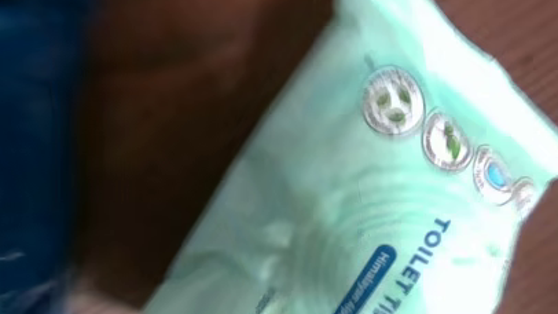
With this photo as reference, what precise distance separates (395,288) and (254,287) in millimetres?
34

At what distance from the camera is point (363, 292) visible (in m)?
0.099

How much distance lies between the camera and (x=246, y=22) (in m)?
0.124

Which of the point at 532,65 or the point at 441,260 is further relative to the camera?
the point at 532,65

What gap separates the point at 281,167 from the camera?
11.0cm

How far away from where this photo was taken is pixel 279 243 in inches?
4.28

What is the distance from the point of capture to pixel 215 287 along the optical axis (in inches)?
4.47

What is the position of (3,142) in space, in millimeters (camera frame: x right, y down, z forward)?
(-61, -3, 105)

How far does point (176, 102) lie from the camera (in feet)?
0.404

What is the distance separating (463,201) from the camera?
0.334 feet

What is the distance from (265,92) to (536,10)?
8.9 cm

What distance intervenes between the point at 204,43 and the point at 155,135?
28 millimetres

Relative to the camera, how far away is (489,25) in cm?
13.4

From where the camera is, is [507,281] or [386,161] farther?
[507,281]

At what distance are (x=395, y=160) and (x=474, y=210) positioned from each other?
0.078 feet

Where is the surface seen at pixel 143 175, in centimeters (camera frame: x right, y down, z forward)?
(-3.6, 0.5, 12.4)

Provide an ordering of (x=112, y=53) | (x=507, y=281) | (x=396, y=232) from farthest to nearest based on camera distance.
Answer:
(x=507, y=281) → (x=112, y=53) → (x=396, y=232)

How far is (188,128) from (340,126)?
1.71 inches

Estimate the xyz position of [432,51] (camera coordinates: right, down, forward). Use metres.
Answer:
(0.037, -0.026, 0.108)

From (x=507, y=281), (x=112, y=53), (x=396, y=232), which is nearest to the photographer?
(x=396, y=232)

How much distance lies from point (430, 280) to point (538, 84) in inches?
3.15

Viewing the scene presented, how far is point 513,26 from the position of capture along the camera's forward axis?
0.135m

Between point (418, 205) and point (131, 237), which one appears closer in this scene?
point (418, 205)
